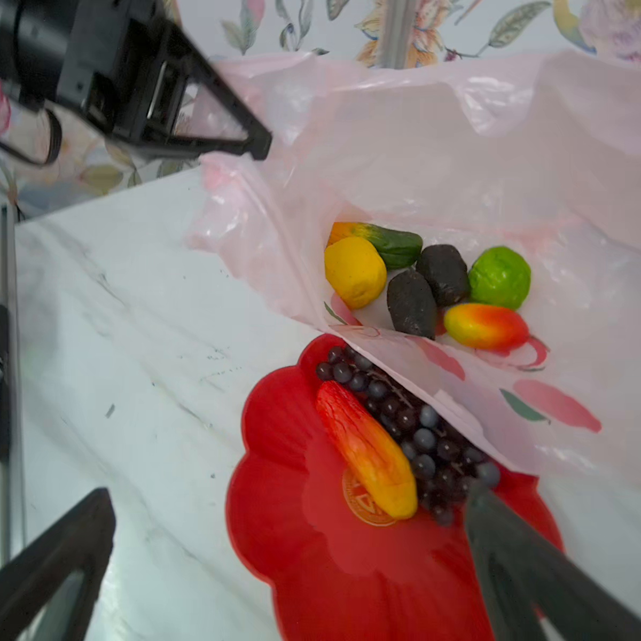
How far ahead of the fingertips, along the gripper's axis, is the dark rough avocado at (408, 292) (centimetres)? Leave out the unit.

30

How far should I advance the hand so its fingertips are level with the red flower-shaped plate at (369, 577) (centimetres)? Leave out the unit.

11

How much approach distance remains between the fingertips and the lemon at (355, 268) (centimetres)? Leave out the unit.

31

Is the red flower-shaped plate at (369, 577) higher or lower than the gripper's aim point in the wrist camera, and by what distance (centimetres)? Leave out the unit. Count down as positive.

+22

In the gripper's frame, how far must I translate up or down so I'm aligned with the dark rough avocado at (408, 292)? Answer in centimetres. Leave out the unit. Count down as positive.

+7

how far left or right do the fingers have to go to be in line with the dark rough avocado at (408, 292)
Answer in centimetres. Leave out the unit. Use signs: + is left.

-13

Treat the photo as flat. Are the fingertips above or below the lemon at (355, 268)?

below

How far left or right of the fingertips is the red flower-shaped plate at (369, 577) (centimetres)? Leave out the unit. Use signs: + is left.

-6

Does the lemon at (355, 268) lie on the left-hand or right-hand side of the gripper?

right

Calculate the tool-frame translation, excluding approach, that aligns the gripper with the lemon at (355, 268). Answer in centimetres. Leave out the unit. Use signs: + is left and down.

-7, +5

